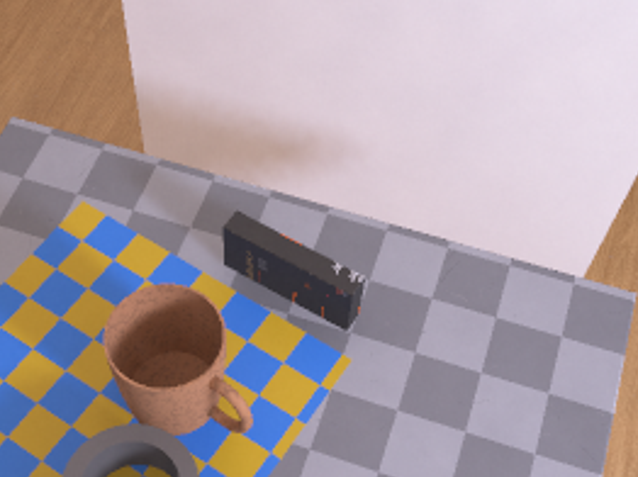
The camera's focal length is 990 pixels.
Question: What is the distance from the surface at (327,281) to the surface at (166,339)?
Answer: 14.3 cm

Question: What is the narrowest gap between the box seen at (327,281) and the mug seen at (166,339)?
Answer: 8.4 cm

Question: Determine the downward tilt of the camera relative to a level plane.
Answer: 55 degrees

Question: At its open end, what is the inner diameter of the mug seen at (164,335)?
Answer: 8.8 cm

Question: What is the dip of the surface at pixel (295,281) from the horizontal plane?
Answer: 89 degrees

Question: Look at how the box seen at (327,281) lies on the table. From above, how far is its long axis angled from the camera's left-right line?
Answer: 31 degrees

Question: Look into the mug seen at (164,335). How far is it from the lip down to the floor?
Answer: 9.5 cm

